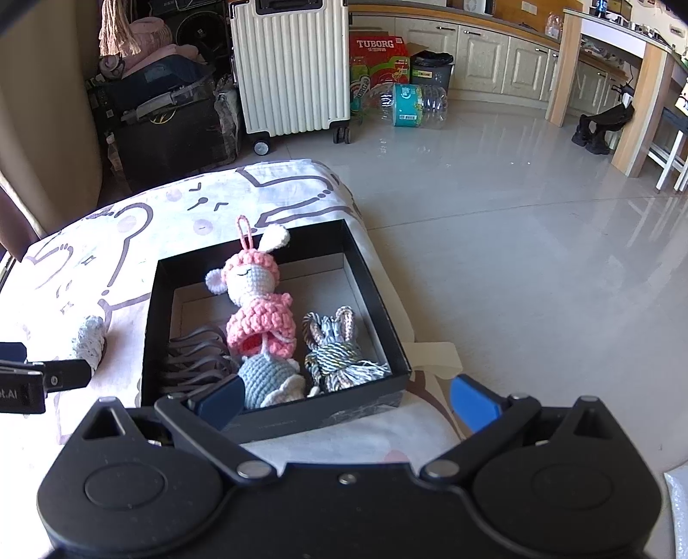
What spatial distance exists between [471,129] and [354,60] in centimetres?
55.0

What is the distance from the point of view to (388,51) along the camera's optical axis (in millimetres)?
1003

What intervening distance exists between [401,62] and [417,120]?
31.2cm

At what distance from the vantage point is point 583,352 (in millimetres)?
481

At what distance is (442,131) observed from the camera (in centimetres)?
107.5

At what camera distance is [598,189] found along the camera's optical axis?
885mm

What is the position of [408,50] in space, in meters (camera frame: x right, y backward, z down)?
(0.243, -1.032, -1.044)

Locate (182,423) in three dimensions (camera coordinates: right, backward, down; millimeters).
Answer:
(-42, -68, 31)

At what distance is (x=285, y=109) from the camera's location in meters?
0.865

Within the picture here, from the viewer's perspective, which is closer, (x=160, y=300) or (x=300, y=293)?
(x=160, y=300)

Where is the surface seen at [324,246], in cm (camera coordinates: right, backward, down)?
(-2.8, -33.3, -5.5)

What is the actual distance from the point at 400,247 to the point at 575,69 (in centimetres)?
160.3

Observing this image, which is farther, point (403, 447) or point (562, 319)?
point (562, 319)

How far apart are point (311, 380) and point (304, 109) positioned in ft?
2.996

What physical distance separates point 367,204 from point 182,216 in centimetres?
43.6

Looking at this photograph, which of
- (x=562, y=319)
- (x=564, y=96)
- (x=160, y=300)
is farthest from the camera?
(x=564, y=96)

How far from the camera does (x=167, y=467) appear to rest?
5.0cm

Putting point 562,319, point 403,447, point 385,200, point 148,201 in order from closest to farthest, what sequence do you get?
point 403,447
point 148,201
point 562,319
point 385,200

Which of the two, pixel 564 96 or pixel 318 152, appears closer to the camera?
pixel 318 152

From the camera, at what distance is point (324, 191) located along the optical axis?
47.3 centimetres

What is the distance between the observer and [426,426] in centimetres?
25.3

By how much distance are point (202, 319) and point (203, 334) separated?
0.058 m

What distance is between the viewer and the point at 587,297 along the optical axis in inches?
22.16
